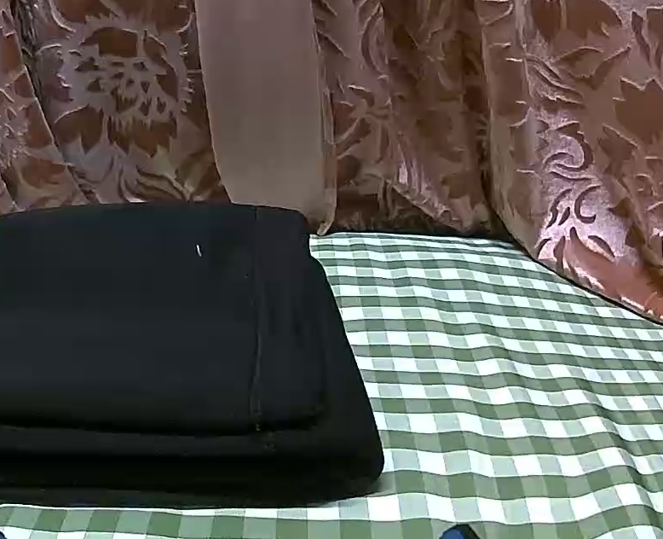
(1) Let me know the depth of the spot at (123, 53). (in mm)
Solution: The spot at (123, 53) sits about 401 millimetres away.
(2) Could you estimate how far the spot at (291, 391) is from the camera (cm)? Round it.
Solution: It's 21 centimetres away.
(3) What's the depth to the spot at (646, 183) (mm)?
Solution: 393 millimetres.
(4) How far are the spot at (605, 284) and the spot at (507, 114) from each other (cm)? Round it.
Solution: Around 17 centimetres, point to point.
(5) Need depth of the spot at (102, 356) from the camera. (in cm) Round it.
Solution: Roughly 22 centimetres.
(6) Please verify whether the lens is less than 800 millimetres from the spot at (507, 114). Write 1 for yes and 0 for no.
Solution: 1
